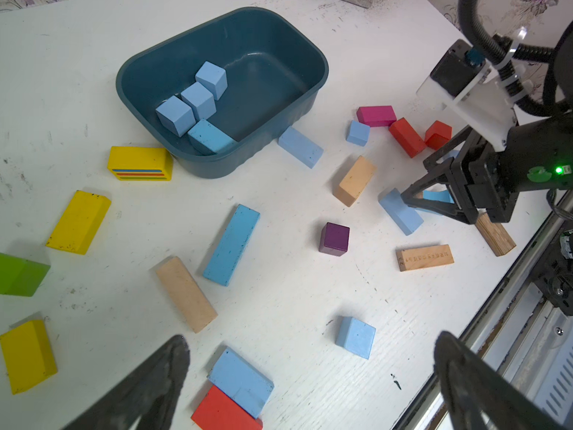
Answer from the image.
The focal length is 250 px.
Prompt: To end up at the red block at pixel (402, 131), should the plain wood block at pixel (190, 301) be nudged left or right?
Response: right

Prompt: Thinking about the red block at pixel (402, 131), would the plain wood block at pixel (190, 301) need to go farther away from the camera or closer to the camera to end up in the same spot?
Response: farther

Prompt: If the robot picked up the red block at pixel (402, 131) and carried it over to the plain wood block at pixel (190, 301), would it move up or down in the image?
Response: down

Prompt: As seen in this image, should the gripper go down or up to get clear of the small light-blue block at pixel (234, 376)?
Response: up

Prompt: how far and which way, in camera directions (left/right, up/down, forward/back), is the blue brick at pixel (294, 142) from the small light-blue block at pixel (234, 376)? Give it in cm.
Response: 4.8 to the right, then 23.8 up, then 11.2 forward

